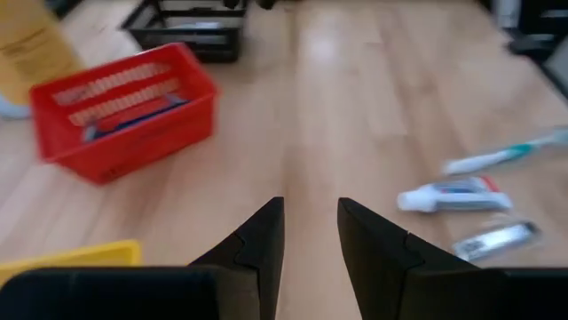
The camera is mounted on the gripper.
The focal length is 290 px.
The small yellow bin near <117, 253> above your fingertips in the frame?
No.
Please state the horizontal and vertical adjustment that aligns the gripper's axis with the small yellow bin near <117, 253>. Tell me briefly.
Slide 114 mm left and 56 mm down.
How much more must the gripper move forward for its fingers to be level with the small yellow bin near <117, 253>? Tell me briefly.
That'd be 48 mm.
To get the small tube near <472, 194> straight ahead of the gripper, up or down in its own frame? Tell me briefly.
Shift down.
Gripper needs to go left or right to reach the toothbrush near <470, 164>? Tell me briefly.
Right.
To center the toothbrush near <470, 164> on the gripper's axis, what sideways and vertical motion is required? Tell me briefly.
You'd move 166 mm right and 40 mm down.
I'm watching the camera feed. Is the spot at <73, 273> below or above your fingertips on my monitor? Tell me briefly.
The spot at <73, 273> appears below the fingertips in the picture.
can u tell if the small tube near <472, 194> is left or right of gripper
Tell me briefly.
For the small tube near <472, 194>, it's right.
